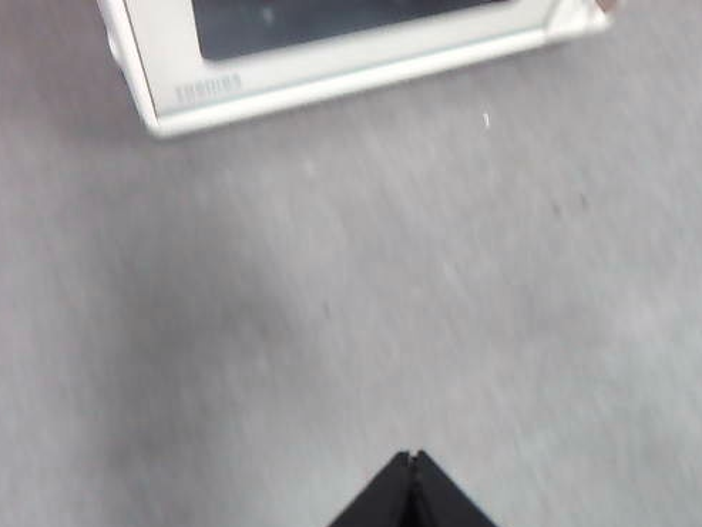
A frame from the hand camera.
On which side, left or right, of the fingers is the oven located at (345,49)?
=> Left
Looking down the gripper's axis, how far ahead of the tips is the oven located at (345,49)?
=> 35.8 cm
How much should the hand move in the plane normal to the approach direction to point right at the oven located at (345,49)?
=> 4.4 cm to the left, 10.2 cm up
